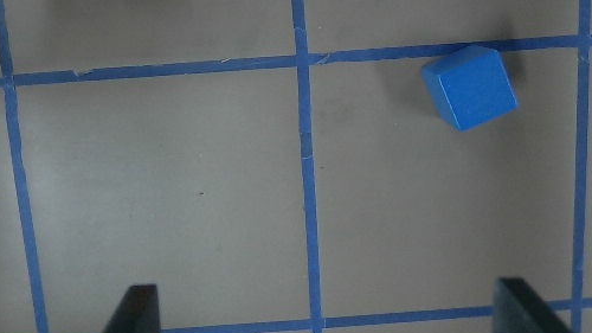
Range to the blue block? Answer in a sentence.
I'd say 41.3 centimeters.

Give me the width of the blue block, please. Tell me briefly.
About 5.9 centimeters.

